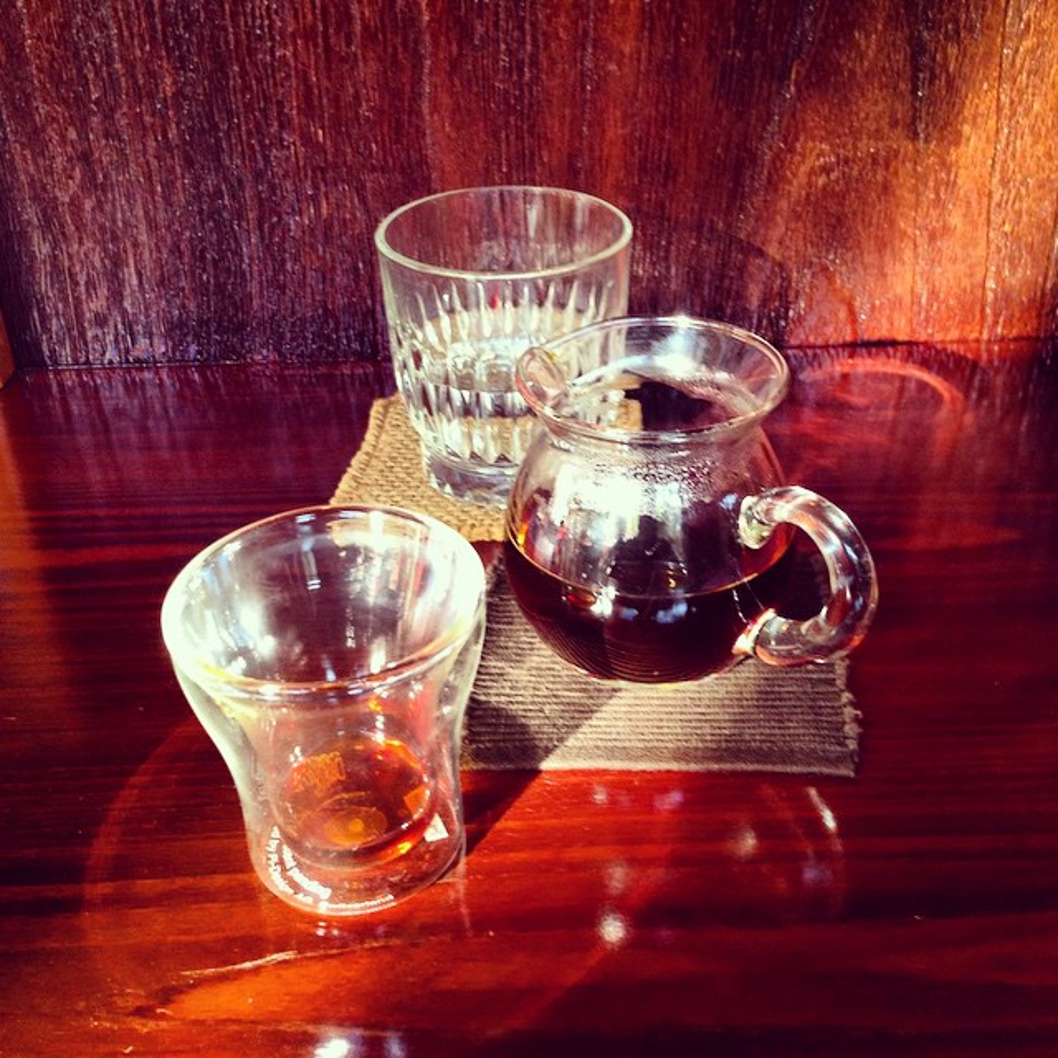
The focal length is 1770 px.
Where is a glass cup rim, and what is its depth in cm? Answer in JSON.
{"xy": [309, 688], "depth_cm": 39.4}
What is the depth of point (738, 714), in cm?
47.0
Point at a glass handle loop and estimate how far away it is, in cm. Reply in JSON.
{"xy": [838, 569], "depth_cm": 43.1}
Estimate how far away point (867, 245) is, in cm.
67.6
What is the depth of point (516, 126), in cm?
64.7
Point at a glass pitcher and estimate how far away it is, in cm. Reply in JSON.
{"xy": [670, 509], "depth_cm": 45.6}
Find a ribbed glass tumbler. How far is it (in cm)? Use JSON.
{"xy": [491, 313], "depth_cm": 57.1}
